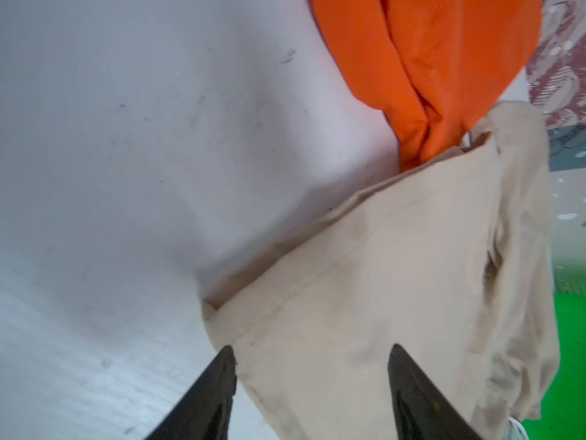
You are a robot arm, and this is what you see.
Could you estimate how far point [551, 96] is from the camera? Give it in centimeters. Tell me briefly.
About 37.3 centimeters from the camera.
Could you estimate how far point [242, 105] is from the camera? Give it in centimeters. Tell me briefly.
About 13.3 centimeters from the camera.
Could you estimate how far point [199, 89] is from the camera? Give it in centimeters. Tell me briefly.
About 12.1 centimeters from the camera.
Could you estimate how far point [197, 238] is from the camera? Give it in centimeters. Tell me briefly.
About 12.8 centimeters from the camera.
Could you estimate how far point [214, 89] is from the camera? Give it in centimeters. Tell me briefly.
About 12.5 centimeters from the camera.
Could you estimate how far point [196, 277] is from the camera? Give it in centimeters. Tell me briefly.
About 12.9 centimeters from the camera.
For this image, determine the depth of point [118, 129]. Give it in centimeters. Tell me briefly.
Approximately 10.8 centimeters.
